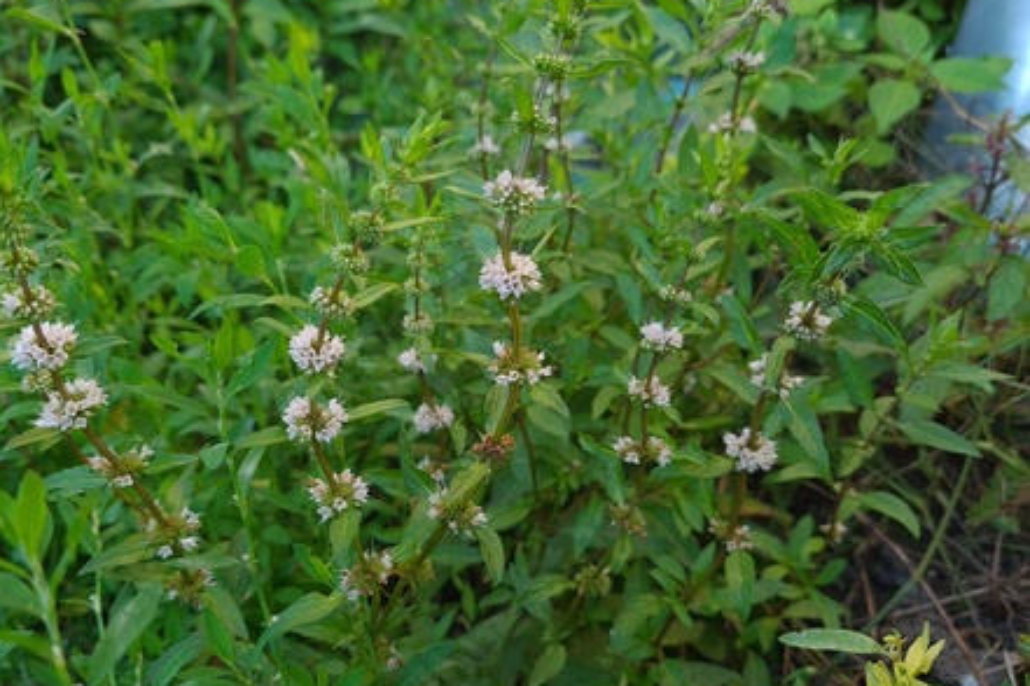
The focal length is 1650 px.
Give me the range from the camera to the spot at (22, 283). Answer in cm.
approx. 44.8 centimeters

Give me the range from the camera to the white flower cluster seen at (71, 404). Answer in cm.
approx. 45.8 centimeters

Give me the range from the camera to the flowering herb sprig seen at (82, 402). Answer in cm.
approx. 46.1 centimeters

Give me the range from the camera to the spot at (977, 624). Answer in cm.
approx. 59.5 centimeters

Give me the range from the camera to the spot at (769, 393). Answer in cm.
approx. 50.8 centimeters

Give me the range from the camera to the spot at (631, 621). Answer in cm.
approx. 52.9 centimeters

Please determine how far apart the flowering herb sprig seen at (82, 402) and the white flower cluster seen at (71, 404) are. Answer in cm.
approx. 0.4 centimeters

Estimate the real-world distance between the spot at (977, 624) and the spot at (769, 393). Answer in cm.
approx. 15.3 centimeters

